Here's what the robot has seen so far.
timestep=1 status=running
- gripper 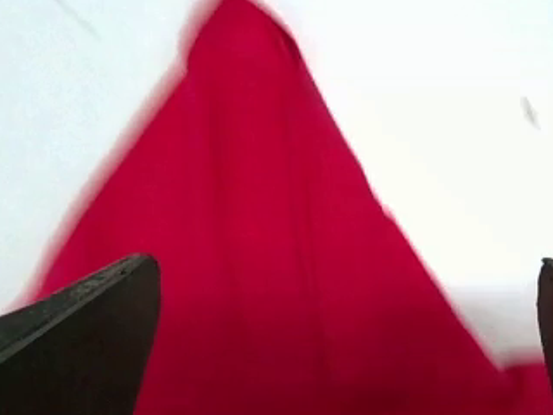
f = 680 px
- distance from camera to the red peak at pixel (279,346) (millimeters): 253
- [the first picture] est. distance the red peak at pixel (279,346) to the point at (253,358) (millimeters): 11
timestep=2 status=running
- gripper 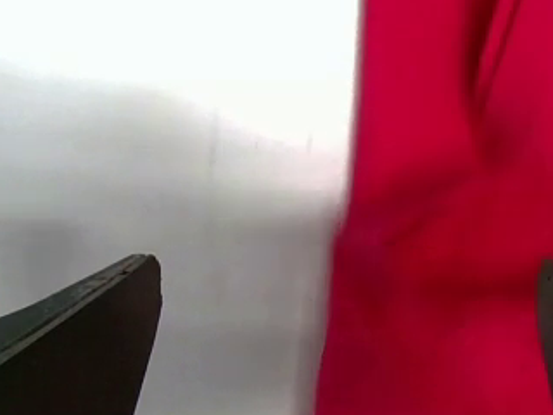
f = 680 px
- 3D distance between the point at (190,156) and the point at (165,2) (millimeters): 48
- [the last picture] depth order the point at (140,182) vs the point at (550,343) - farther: point at (140,182)
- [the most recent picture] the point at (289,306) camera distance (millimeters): 238
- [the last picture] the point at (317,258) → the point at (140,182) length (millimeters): 64
